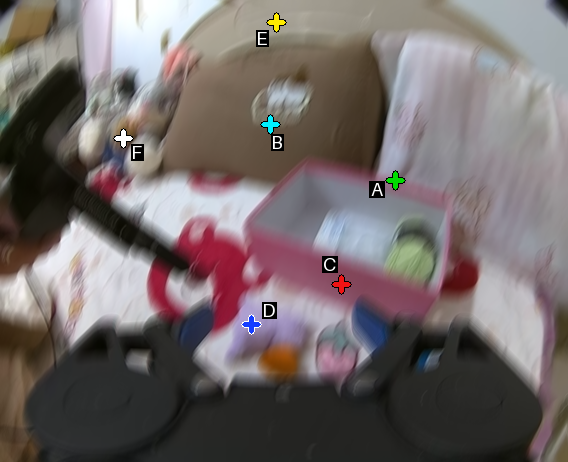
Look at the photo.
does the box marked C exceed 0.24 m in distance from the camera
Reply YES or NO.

YES.

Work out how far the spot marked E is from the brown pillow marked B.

0.320 m.

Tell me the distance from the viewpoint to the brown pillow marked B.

0.540 m.

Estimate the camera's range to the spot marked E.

0.507 m.

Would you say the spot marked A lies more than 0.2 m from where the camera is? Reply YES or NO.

YES.

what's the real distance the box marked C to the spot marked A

0.247 m.

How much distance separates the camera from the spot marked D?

0.357 m.

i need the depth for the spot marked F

0.668 m.

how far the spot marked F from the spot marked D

0.711 m.

